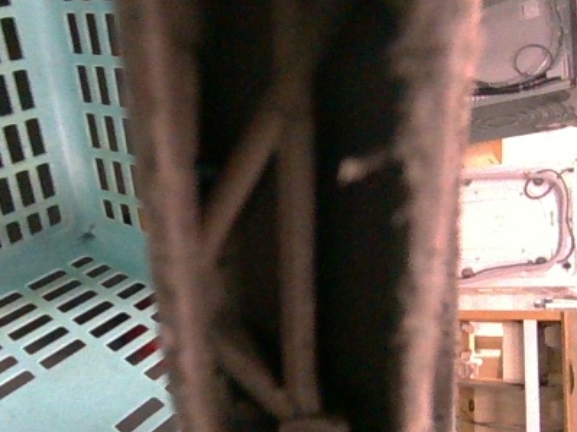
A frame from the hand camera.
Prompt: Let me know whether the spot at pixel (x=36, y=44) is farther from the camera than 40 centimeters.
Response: No

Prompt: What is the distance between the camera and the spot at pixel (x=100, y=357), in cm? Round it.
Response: I'd say 27 centimeters.

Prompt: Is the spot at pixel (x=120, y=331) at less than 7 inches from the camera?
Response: No

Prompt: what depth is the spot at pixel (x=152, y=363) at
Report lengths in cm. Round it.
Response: The depth is 27 centimeters.

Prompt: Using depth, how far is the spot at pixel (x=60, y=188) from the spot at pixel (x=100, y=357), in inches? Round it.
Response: Estimated: 5 inches.

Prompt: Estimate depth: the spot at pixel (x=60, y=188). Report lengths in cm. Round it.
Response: Roughly 34 centimeters from the viewpoint.

